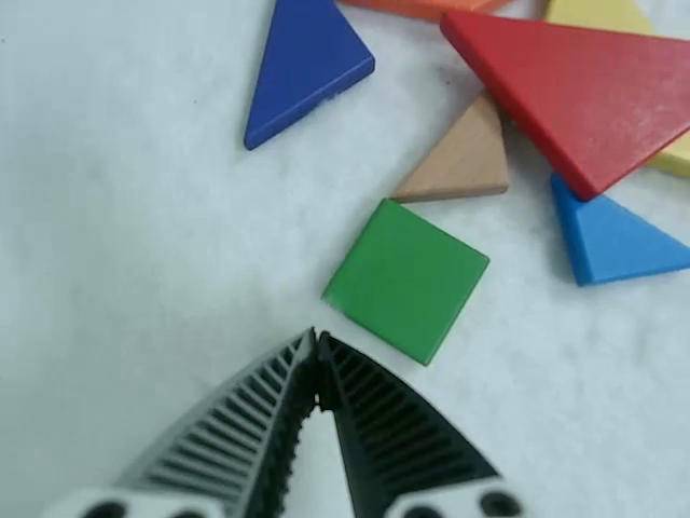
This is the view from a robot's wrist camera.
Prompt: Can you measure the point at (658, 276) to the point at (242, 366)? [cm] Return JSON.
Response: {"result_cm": 11.5}

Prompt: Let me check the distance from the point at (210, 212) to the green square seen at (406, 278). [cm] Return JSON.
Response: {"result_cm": 5.9}

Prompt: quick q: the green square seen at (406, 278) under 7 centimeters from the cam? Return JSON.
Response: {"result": false}

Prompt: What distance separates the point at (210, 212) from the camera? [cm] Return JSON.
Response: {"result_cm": 13.9}

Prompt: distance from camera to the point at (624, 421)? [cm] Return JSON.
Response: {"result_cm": 12.6}

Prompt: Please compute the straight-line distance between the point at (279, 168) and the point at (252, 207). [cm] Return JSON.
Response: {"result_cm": 1.4}

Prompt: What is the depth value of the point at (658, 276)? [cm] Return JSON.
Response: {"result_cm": 13.2}

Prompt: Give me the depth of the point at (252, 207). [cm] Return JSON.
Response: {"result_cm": 13.9}

